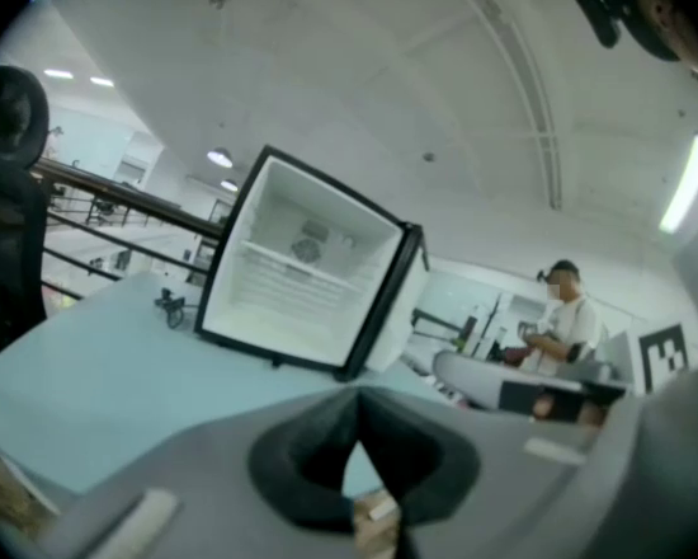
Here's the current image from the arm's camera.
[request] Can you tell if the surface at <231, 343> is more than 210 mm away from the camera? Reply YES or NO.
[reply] YES
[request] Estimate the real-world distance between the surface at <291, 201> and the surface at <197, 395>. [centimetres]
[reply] It's about 55.8 cm.
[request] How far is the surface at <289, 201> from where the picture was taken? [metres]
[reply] Estimated at 0.573 m.
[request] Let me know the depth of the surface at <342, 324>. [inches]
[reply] That's 23.2 in.
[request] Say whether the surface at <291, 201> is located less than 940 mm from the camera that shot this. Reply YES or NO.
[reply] YES
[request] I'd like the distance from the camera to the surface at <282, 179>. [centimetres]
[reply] The surface at <282, 179> sits about 44.0 cm away.
